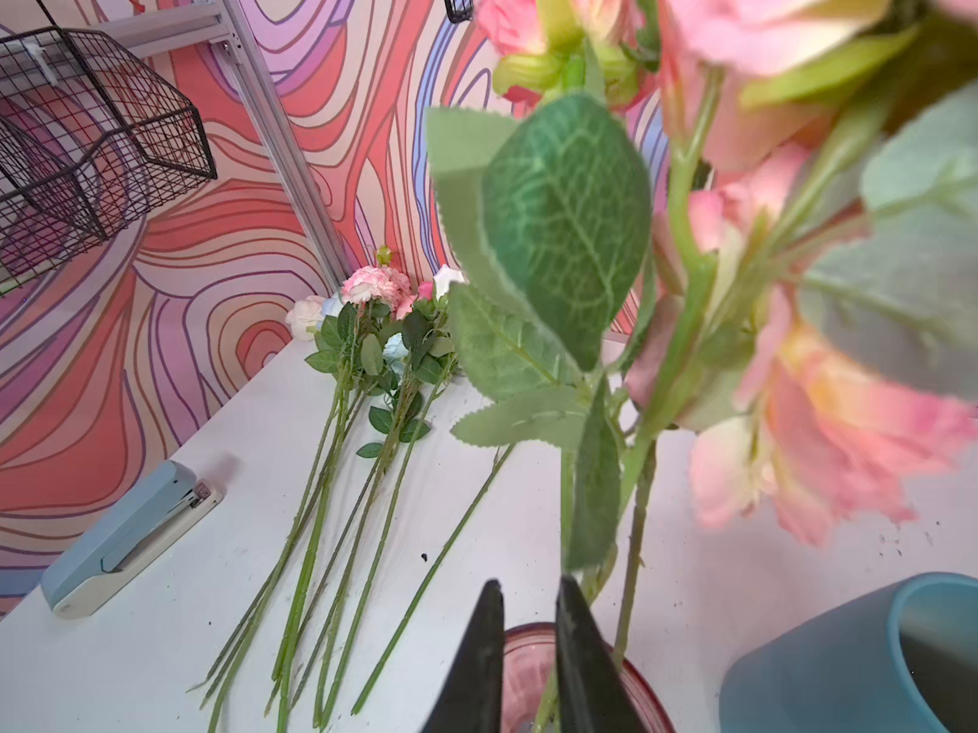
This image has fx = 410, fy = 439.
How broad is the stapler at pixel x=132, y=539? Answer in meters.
0.064 meters.

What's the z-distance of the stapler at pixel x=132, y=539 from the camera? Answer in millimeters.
419 millimeters.

